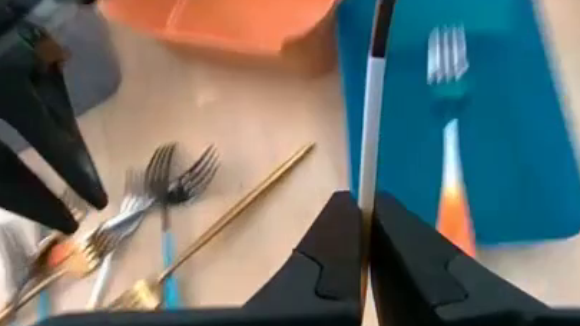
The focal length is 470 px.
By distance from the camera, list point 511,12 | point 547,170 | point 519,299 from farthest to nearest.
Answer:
1. point 511,12
2. point 547,170
3. point 519,299

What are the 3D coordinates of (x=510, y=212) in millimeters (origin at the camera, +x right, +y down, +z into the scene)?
(146, 33, 302)

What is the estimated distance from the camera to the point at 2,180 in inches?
8.34

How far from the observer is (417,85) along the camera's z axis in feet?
1.156

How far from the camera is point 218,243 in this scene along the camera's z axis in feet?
1.189

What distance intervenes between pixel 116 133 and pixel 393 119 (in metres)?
0.247

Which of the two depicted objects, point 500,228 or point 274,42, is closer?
point 500,228

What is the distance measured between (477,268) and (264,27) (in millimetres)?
376

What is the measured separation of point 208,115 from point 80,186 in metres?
0.193

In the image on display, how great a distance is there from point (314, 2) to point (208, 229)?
21.5cm

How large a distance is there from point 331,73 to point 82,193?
224 millimetres

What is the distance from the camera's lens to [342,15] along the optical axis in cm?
32.3

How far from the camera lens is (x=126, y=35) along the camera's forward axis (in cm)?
46.8

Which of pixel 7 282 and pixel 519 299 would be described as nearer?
pixel 519 299

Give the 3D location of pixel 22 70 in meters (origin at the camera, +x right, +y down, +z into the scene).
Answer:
(-0.109, -0.038, 0.194)

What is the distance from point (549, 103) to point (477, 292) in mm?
266

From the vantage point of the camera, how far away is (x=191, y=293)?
1.167 feet

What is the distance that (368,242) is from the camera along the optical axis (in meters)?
0.090

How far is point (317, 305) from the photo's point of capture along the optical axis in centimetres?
6.1

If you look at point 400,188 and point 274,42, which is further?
point 274,42

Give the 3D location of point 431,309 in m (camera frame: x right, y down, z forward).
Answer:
(0.019, 0.019, 0.061)

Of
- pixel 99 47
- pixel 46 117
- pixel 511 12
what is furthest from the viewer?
pixel 99 47

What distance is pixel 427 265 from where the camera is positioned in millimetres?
71
